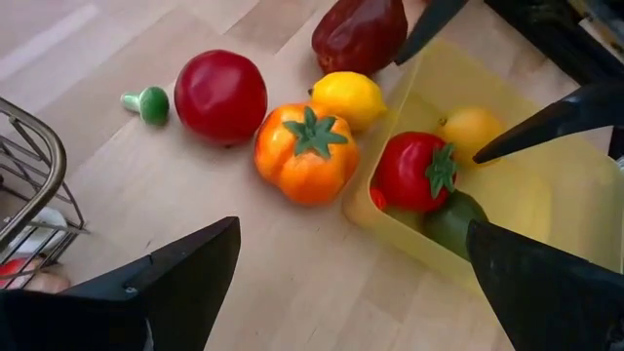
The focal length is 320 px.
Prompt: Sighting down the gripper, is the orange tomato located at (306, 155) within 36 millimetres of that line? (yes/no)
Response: Yes.

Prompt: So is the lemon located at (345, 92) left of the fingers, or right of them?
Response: It's right for the lemon located at (345, 92).

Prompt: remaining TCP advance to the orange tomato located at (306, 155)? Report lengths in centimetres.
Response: Around 11.8 centimetres to go.

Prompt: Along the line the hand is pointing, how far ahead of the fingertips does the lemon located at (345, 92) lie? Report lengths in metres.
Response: Around 0.181 metres forward.

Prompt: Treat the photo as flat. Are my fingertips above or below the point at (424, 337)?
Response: The fingertips appear above the point at (424, 337) in the photo.

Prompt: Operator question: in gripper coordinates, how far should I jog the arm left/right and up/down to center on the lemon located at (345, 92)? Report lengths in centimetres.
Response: You'd move 1.5 centimetres right and 3.3 centimetres up.

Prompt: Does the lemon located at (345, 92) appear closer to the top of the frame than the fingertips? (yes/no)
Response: Yes.

